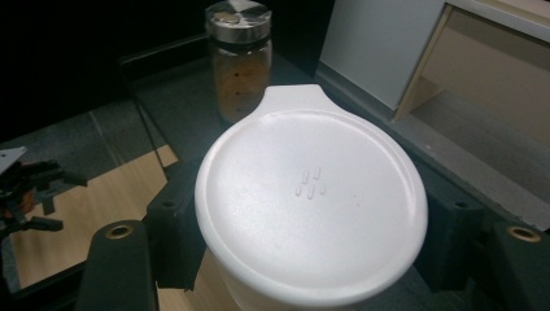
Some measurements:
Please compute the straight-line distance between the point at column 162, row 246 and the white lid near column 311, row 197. 0.040 metres
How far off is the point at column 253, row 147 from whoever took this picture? 0.082 metres
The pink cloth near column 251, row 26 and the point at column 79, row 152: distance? I don't see the pink cloth anywhere in the frame.
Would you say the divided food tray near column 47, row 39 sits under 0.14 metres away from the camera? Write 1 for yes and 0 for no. This image doesn't seem to have a divided food tray in it.
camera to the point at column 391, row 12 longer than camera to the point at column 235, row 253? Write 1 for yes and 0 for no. 1
